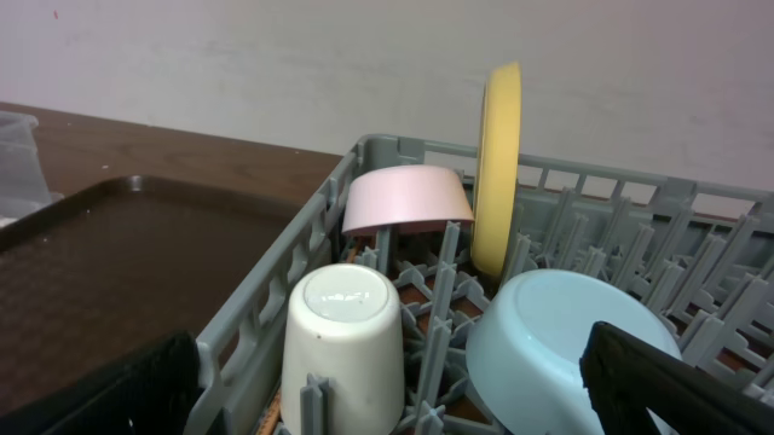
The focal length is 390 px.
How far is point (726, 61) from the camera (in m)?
0.470
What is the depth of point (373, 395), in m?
0.201
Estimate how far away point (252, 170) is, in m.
0.563
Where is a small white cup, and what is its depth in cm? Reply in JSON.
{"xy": [342, 330], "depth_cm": 18.4}
